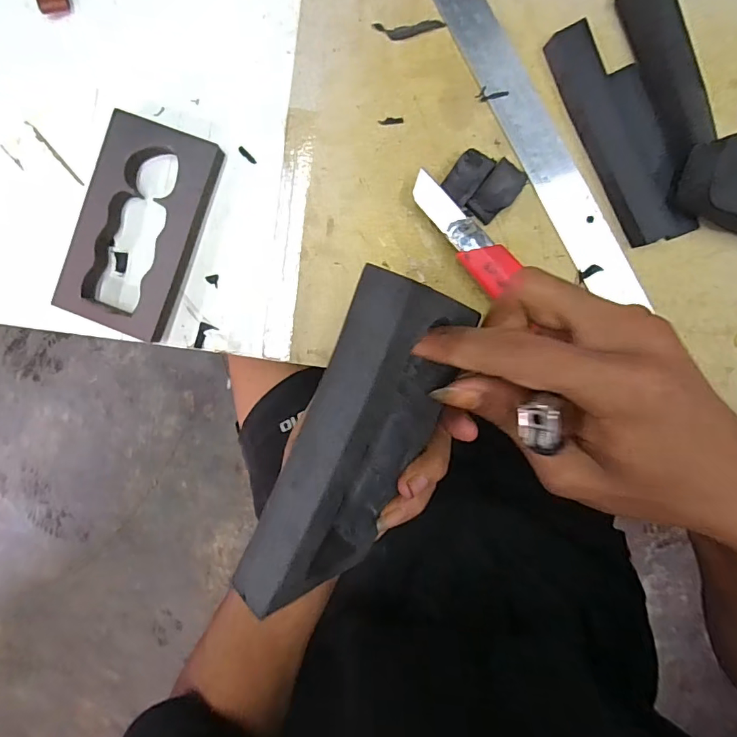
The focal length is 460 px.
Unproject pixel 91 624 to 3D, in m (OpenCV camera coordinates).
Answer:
(-0.691, 0.631, 1.106)

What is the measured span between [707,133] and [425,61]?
18.2 centimetres

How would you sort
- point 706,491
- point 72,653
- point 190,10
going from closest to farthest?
point 706,491, point 190,10, point 72,653

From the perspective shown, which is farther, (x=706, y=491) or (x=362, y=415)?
(x=706, y=491)

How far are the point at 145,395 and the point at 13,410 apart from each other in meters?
0.333

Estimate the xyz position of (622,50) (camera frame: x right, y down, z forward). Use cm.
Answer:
(16.3, -20.8, 30.3)

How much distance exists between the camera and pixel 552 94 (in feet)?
1.004

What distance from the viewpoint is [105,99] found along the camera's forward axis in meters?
0.295

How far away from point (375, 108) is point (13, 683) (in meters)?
1.587

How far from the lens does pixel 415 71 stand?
30.1 cm

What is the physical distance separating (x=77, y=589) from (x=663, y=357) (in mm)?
1351

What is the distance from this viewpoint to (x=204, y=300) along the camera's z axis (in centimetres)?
32.0

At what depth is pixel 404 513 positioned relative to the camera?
232mm

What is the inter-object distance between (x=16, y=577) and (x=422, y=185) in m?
1.359

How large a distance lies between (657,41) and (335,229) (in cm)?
22.8

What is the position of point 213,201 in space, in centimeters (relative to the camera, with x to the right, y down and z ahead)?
(-11.2, -12.1, 30.9)

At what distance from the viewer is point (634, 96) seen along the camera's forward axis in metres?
0.302

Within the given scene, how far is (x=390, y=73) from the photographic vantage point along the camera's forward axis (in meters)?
0.301

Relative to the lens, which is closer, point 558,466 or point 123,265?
point 558,466

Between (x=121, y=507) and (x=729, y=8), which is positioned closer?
(x=729, y=8)

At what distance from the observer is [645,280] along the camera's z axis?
0.326 m

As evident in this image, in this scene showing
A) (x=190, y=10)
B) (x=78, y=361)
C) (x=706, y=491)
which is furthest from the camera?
(x=78, y=361)

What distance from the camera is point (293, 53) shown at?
0.298 m
